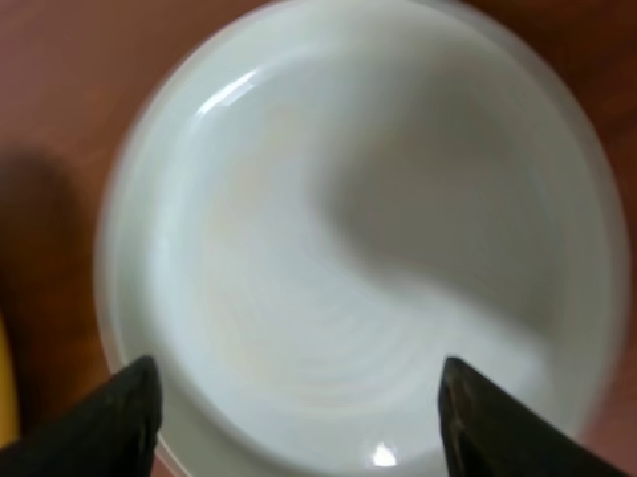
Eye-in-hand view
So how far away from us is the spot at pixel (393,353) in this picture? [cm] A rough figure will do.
15
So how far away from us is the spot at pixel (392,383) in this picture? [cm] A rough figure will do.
15
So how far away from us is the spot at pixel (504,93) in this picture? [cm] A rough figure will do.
14
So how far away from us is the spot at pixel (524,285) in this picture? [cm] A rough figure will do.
14
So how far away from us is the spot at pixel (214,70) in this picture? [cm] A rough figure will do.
17
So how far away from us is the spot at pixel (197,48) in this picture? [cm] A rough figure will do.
19
